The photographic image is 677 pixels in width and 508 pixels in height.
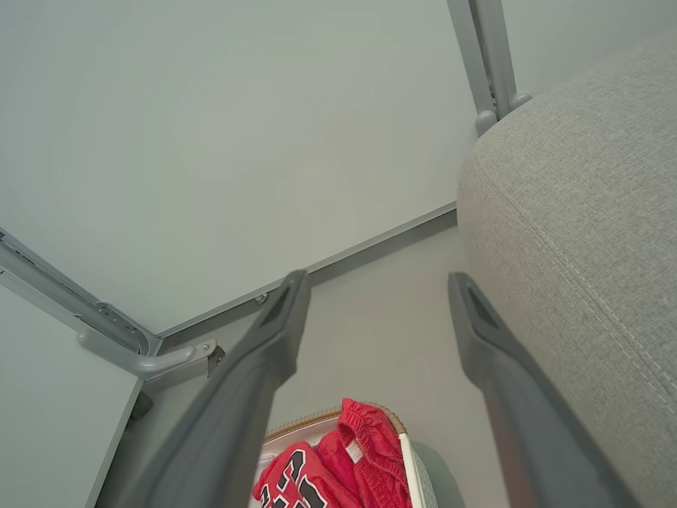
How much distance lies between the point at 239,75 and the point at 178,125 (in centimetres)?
14.7

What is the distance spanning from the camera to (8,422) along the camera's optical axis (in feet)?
2.024

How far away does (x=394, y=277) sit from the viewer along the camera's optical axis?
819 mm

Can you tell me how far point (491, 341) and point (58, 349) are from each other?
946 mm

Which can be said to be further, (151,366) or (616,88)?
(151,366)

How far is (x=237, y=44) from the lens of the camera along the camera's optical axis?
58.7cm

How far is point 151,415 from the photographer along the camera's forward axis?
0.907 m

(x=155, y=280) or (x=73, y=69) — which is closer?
(x=73, y=69)

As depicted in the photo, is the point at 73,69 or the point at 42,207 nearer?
the point at 73,69

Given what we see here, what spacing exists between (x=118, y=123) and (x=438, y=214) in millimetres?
649

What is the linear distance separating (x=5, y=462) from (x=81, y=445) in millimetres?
135

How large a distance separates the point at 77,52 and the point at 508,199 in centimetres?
68.8

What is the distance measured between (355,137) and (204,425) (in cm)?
67.0

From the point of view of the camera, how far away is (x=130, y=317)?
0.969 meters

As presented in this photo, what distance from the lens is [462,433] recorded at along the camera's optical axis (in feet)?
1.627

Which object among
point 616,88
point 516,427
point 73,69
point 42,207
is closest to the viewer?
point 516,427

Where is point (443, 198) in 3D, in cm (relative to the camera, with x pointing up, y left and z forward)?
(12.5, -23.5, 76.6)

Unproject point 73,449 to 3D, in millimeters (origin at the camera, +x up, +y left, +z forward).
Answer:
(-388, 527, 685)

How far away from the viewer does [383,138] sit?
68.2 centimetres

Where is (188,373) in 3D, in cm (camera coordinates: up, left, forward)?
(-31.3, 39.2, 92.2)

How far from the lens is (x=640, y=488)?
0.155 meters

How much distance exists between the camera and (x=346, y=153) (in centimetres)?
69.9

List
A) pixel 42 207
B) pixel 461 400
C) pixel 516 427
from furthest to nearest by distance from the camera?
pixel 42 207, pixel 461 400, pixel 516 427
